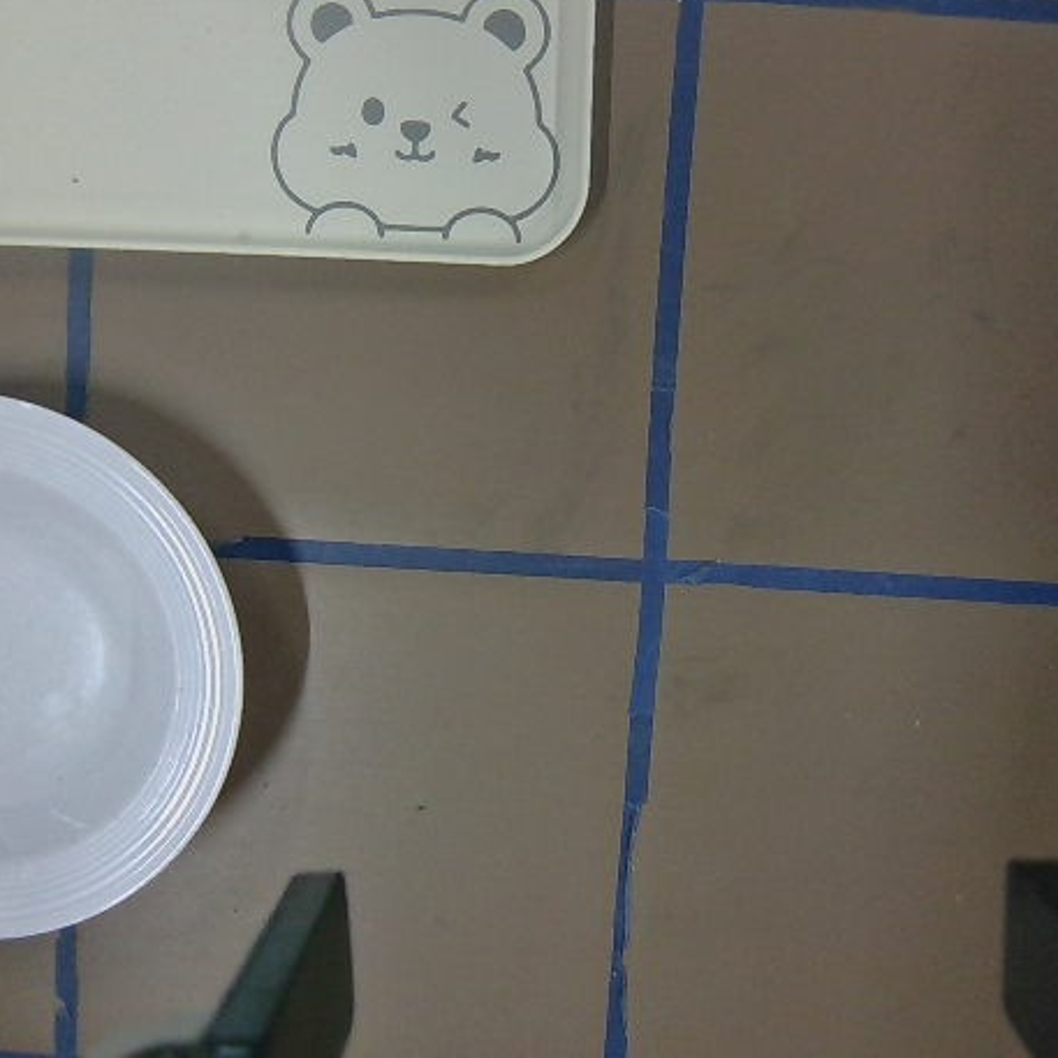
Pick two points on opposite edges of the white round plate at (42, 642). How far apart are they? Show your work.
Actual span ~ 21.6 cm
Edge pixels: (42, 410), (42, 931)
Apparent span = 931 - 410 = 521 px
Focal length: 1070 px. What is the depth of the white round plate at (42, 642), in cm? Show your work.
Depth = focal length * actual span / apparent span = 1070 * 21.6 / 521 = 44.4 cm
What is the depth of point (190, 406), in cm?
44.6
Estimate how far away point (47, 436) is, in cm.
41.7
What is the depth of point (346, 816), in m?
0.464
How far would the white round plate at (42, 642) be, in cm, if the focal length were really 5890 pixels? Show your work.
Depth = focal length * actual span / apparent span = 5890 * 21.6 / 521 = 244.2 cm
